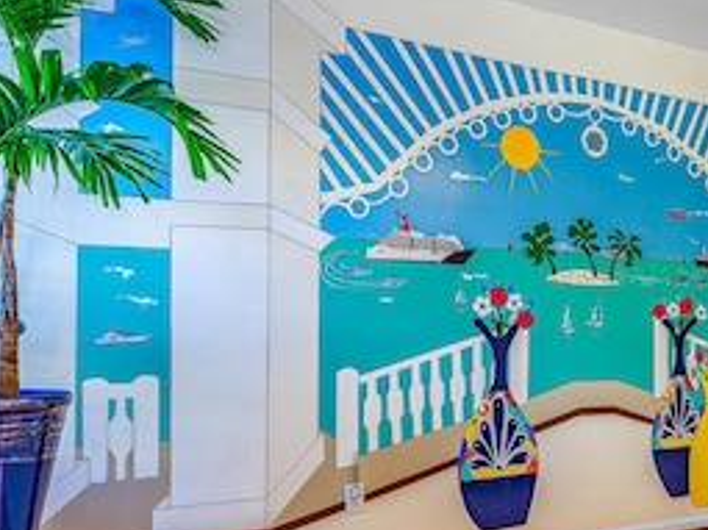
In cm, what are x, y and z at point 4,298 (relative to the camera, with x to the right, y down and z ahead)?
(-84, 11, 208)

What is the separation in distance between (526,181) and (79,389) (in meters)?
2.08

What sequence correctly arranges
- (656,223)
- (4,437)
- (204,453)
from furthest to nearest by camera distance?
(656,223), (204,453), (4,437)

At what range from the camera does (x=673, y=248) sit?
3481mm

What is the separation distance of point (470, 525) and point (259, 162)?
187cm

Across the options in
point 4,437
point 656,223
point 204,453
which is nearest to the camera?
point 4,437

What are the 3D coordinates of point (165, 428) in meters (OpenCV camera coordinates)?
(-0.67, 0.65, 2.88)

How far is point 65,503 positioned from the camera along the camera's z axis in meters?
2.80

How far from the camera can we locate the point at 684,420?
3.34 meters

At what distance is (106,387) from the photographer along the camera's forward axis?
2856mm

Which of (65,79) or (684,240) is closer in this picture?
(65,79)

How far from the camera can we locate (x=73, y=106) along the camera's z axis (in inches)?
116

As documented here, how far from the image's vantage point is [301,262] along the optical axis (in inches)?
121

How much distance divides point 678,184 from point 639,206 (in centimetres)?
31

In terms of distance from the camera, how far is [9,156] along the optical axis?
6.54ft

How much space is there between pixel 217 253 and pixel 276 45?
907mm

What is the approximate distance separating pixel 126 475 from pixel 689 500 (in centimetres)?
275

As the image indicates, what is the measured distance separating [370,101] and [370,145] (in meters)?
0.20

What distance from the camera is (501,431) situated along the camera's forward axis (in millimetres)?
3103

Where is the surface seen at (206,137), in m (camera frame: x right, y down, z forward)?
(-0.47, -0.44, 2.77)

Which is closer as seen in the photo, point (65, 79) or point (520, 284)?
point (65, 79)

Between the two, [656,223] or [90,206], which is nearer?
[90,206]

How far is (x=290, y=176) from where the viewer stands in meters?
3.09
